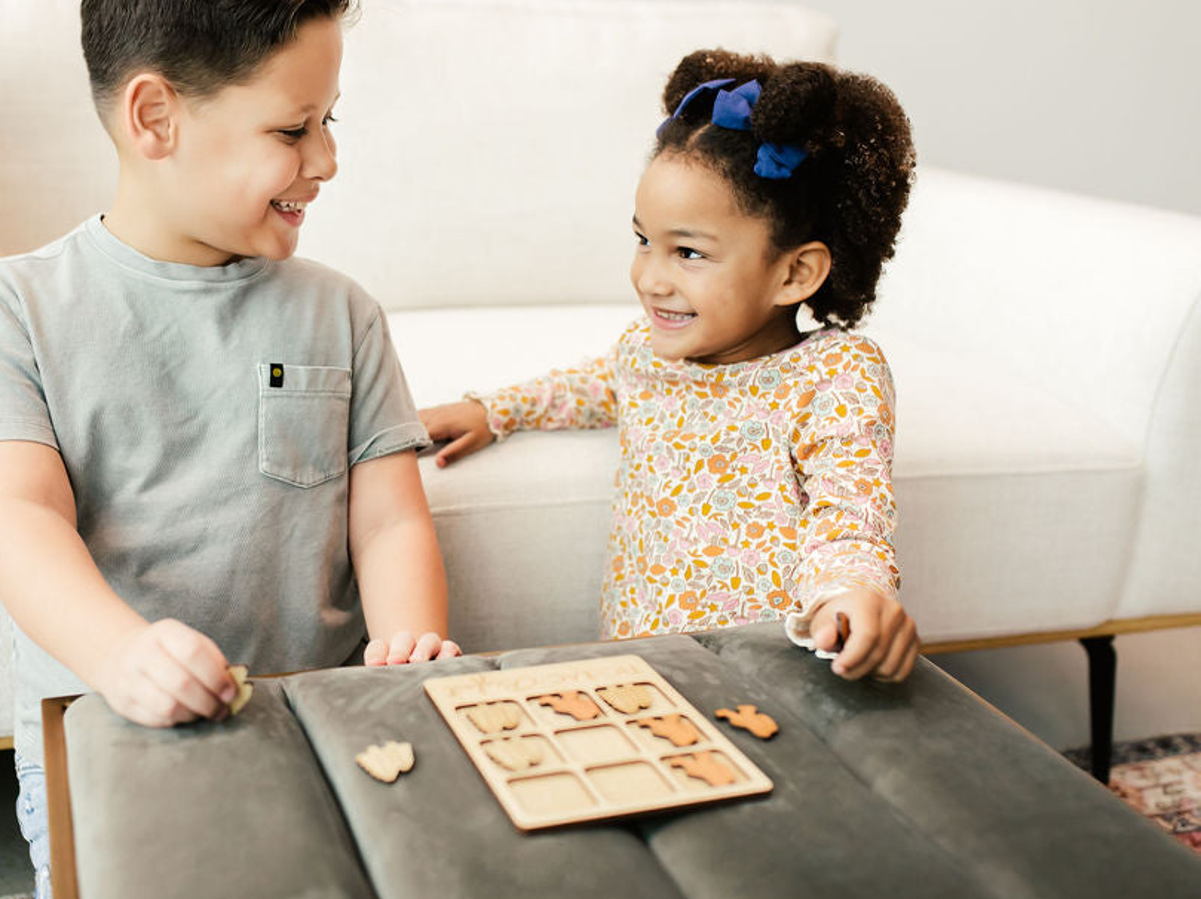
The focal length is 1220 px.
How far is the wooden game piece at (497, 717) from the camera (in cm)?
69.4
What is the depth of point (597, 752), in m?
0.68
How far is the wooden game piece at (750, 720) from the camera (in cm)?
70.7
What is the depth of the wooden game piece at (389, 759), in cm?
65.2
